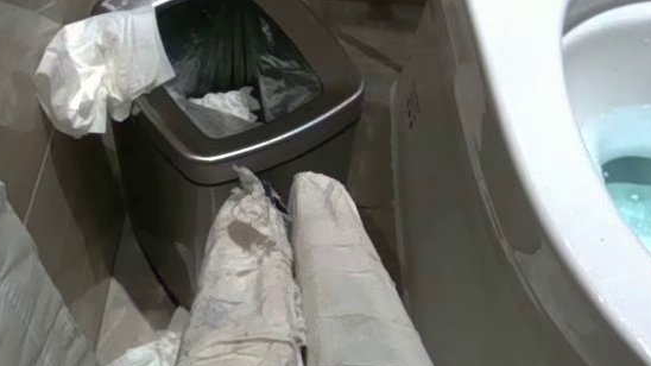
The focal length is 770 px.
Q1. Can you tell how far pixel [162, 283] is from the camera in mm?
A1. Estimated at 790 millimeters.

Q2. Tell me how far into the scene pixel [467, 113] sits, measured from the camera. Answer in mm.
A2. Its depth is about 506 millimeters.

Q3. Which of pixel [7, 243] or pixel [640, 1] is the shorter distance from the camera?
A3. Pixel [7, 243], I think.

Q4. Can you tell how far pixel [498, 142] is from the camera in mm?
A4. The depth is 466 millimeters.

Q5. Need depth of pixel [646, 238] from the camera. Answer in mm.
A5. The depth is 659 millimeters.

Q6. From where this photo was taken, how far away is pixel [133, 122] in mm?
A6. The camera is 620 millimeters from pixel [133, 122].

